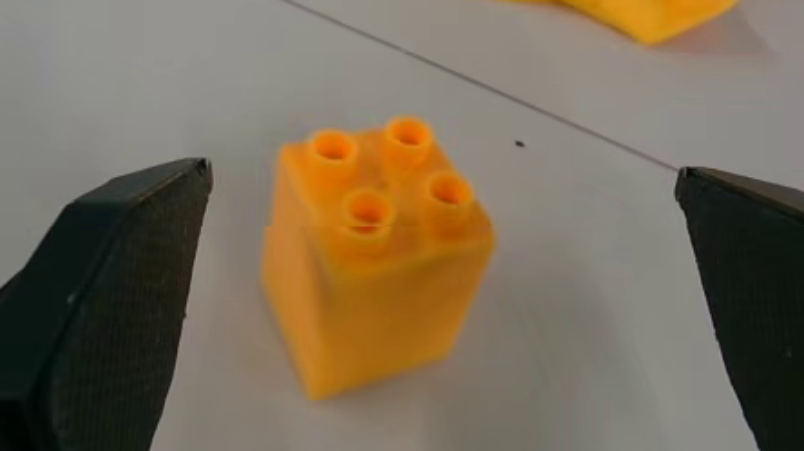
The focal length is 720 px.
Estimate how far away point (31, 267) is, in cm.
6.7
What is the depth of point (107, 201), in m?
0.077
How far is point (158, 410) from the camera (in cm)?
8.1
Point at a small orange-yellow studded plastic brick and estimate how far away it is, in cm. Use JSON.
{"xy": [377, 247], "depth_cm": 12.5}
